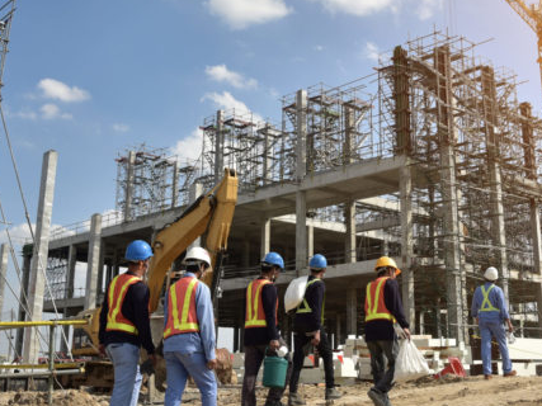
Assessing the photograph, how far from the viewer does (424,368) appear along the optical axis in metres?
8.43

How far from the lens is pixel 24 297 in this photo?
74.3 ft

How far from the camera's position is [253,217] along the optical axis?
3694cm

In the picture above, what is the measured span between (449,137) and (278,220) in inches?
489

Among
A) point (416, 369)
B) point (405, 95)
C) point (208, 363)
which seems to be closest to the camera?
point (208, 363)

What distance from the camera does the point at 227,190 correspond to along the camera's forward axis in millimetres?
9016

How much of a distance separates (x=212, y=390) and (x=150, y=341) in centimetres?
65

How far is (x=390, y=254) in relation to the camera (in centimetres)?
3784

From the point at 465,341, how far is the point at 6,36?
20694 mm

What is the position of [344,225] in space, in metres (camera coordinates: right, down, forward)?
(3.78, 1.14, 35.93)

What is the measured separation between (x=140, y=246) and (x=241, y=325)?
43.1m

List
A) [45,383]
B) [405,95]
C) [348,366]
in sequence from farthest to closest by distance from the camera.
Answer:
[405,95] > [45,383] > [348,366]

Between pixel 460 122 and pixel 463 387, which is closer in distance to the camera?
pixel 463 387

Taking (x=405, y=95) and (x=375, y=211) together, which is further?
(x=375, y=211)

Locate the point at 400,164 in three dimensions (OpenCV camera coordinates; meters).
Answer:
(5.20, -1.55, 28.11)

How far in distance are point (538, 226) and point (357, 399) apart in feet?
89.0

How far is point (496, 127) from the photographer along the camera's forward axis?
3185 centimetres

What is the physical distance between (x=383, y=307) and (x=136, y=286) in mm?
2799

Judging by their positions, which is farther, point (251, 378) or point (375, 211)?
point (375, 211)

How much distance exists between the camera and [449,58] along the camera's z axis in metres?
30.1

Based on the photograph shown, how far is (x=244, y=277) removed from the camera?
36.8 m

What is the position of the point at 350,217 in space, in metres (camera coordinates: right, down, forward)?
(3.90, 0.71, 34.14)

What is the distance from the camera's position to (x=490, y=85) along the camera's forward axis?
3305 cm
